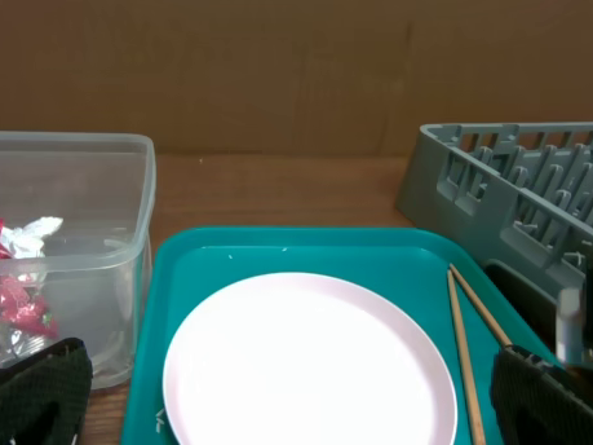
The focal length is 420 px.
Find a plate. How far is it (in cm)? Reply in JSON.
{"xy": [305, 365], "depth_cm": 29.2}
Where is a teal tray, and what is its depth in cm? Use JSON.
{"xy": [390, 259], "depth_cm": 42.2}
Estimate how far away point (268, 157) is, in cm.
61.8
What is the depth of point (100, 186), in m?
0.374
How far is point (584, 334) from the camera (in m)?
0.186
